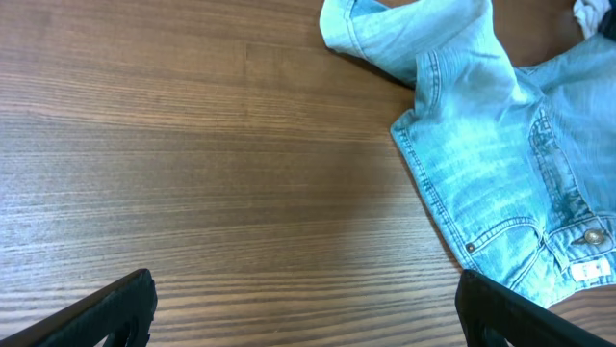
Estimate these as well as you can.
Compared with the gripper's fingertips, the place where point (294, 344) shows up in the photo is lower.
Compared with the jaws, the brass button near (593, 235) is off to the right.
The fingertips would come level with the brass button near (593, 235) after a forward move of 22.2cm.
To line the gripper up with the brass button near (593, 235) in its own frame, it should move 33.2cm to the right and 15.0cm down.
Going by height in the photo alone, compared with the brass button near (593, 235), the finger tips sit lower.
